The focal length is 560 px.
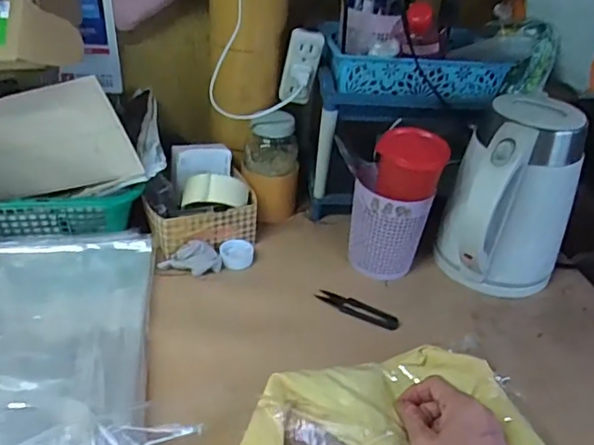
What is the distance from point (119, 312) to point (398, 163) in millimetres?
338

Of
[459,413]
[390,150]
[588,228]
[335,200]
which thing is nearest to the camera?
[459,413]

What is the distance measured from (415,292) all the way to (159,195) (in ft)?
1.14

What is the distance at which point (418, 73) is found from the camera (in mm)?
713

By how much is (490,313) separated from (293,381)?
11.45 inches

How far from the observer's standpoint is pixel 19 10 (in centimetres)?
52.8

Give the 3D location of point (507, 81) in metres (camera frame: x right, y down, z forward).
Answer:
(0.276, -0.186, 0.736)

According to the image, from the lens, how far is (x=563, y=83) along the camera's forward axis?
74.3cm

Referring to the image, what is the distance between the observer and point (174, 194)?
73.5cm

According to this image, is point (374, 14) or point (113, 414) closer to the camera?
point (113, 414)

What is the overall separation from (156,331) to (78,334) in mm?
75

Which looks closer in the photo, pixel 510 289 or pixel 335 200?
pixel 510 289

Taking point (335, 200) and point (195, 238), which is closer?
point (195, 238)

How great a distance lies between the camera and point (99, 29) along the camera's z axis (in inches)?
29.93

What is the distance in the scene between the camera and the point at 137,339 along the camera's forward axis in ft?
1.81

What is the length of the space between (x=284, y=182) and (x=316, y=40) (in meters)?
0.19

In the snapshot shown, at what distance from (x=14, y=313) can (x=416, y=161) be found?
0.45 metres

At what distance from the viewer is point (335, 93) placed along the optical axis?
2.327 feet

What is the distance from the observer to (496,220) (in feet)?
2.07

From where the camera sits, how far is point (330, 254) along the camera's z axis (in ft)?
2.42

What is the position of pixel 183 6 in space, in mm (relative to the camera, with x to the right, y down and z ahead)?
(-157, -300, 776)

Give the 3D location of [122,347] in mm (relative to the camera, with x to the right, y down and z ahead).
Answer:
(-170, 122, 545)

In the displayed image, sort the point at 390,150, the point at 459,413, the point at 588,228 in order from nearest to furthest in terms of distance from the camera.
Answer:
the point at 459,413 → the point at 390,150 → the point at 588,228
